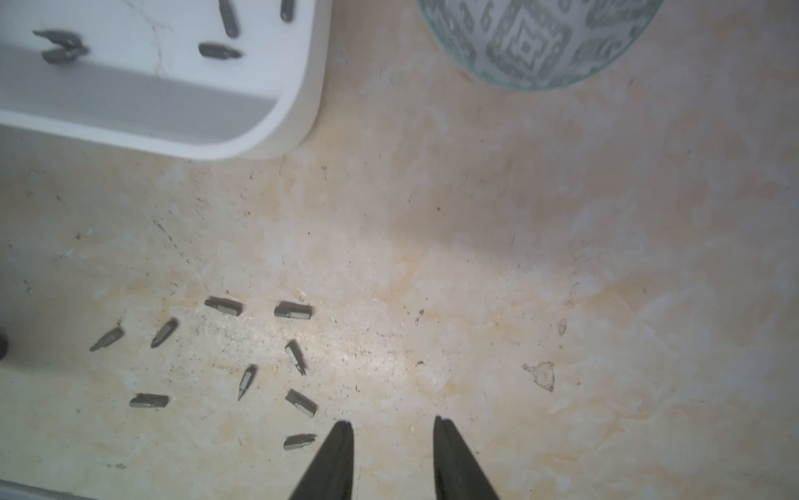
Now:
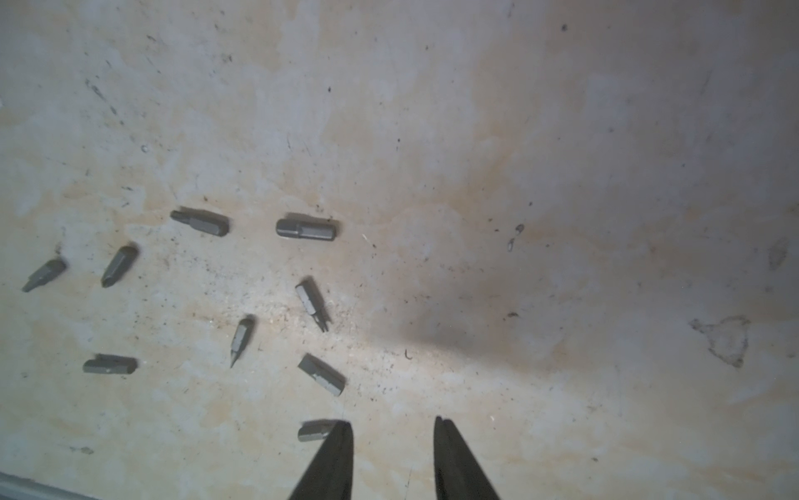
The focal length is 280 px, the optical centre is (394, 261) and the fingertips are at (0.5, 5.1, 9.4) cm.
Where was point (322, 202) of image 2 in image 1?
[303, 295]
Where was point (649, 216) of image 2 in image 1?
[492, 306]
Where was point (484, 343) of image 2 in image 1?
[404, 380]
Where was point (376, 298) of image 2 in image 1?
[337, 353]
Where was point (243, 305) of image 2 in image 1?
[248, 358]
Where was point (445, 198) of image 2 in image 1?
[378, 295]
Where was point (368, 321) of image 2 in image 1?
[331, 367]
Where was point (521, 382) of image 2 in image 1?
[428, 404]
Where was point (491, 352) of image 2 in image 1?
[409, 386]
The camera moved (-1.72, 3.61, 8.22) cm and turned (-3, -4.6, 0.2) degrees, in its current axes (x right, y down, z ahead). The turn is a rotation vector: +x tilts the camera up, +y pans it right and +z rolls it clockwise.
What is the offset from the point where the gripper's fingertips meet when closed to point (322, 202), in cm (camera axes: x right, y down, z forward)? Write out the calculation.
Same point in image 1: (303, 295)
Lens distortion: small, but non-square pixels can throw off triangulation
Depth by eye ~ 12.2 cm
Right of the camera ~ -3.1 cm
Down from the camera ~ -2.4 cm
From the fingertips = (right, down, depth) - fingertips = (-3.1, -2.4, 12.2) - (0.5, 5.1, 9.4) = (-3.6, -7.5, 2.8) cm
Between the fingers? no
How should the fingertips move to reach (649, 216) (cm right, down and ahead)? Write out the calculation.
Same point in image 1: (492, 306)
Lens distortion: small
Corrected for the turn = (492, 306) rotated by (3, 4.6, -0.2) degrees = (517, 292)
Shift in x = 517 - 649 = -132 px
Pixels from centre = 517 - 394 = 123 px
Depth = (focal length * move right - pixels from centre * move ahead) / shift = (280 * (-1.72) - 123 * 8.22) / (-132) = (-481.6 - 1011.06) / (-132) = -1492.66 / (-132) = 11.3 cm
Right of the camera = (x - centre x) * depth / focal length = (649 - 394) * 11.3 / 280 = 10.3 cm
Down from the camera = (y - centre y) * depth / focal length = (216 - 261) * 11.3 / 280 = -1.8 cm
From the fingertips = (right, down, depth) - fingertips = (10.3, -1.8, 11.3) - (0.5, 5.1, 9.4) = (9.8, -6.9, 1.9) cm
Between the fingers? no
